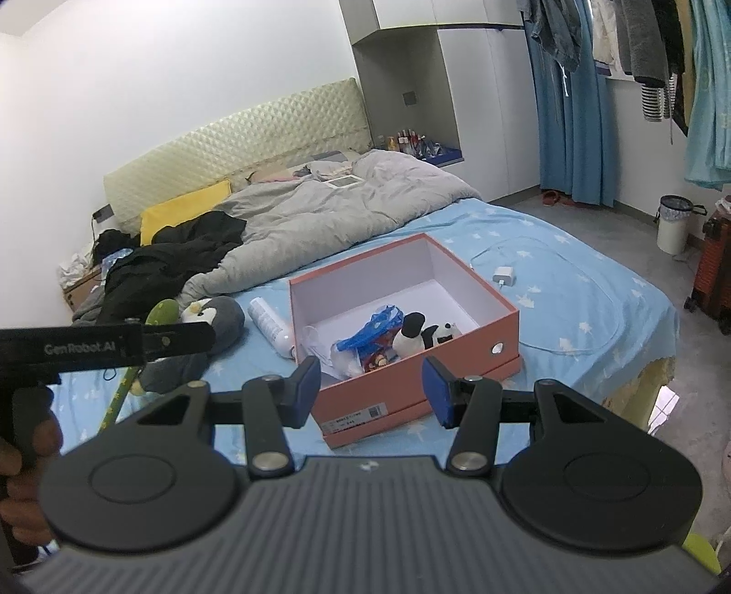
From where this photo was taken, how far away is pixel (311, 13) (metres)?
1.715 metres

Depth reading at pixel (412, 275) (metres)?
0.743 metres

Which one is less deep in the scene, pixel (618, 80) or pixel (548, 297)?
Pixel (548, 297)

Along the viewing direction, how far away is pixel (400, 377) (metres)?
0.412 metres

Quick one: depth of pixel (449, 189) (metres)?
1.152 metres

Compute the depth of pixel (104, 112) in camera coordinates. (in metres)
1.500 metres

